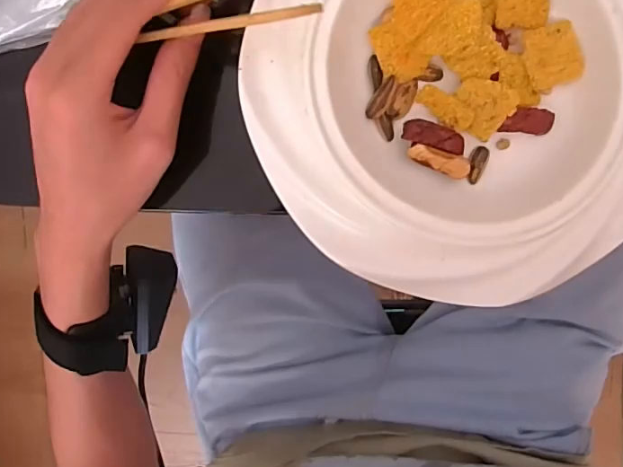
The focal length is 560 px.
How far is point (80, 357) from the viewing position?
0.29 meters

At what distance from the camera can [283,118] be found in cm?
24.2

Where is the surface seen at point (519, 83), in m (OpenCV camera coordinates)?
(0.104, -0.075, 0.259)

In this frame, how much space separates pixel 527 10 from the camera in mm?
246

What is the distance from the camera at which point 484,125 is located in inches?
10.36

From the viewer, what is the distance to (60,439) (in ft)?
1.08

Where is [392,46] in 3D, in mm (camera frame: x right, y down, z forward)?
(38, -90, 255)

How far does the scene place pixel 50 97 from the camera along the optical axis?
0.21 metres

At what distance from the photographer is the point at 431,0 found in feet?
0.79

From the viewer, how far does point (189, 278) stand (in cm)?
53.7

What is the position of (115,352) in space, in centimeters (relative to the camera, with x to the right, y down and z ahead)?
(-11.3, 7.0, 30.1)

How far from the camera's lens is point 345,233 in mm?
250
